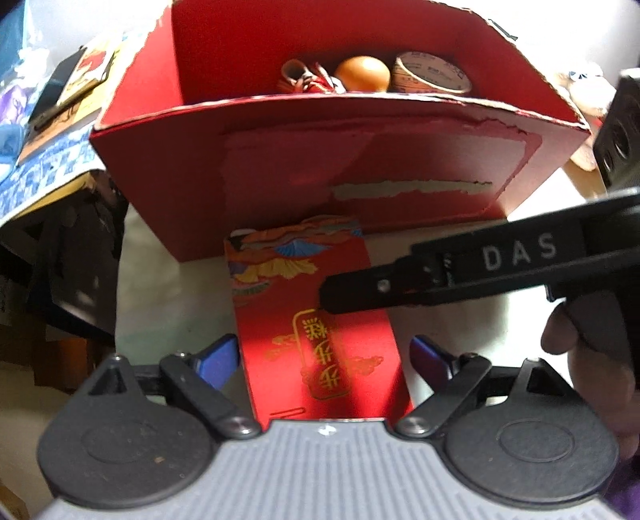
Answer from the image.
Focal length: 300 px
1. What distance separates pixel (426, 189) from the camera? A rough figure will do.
The depth is 7 inches.
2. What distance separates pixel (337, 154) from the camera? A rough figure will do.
The depth is 5 inches.
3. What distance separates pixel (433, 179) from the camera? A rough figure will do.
The depth is 7 inches.
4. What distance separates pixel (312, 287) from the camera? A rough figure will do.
The depth is 6 inches.
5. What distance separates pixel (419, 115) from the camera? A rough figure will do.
The depth is 5 inches.
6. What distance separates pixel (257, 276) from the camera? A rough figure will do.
The depth is 6 inches.
